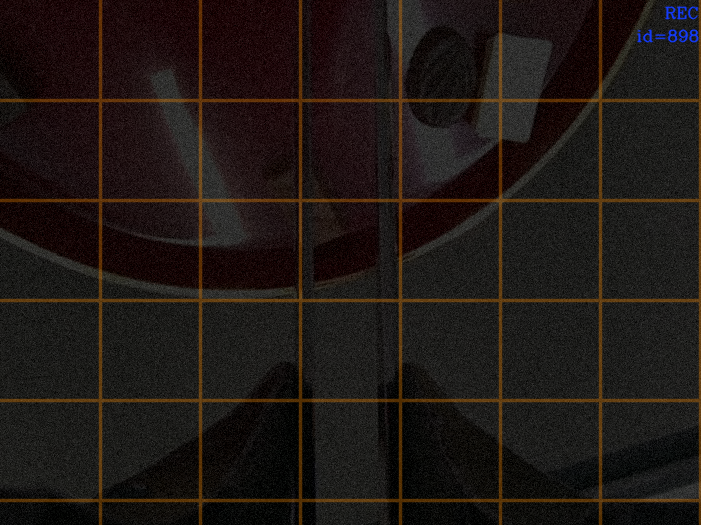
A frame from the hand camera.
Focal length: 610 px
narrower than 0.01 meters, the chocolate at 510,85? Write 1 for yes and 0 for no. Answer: 0
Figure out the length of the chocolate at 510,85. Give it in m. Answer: 0.036
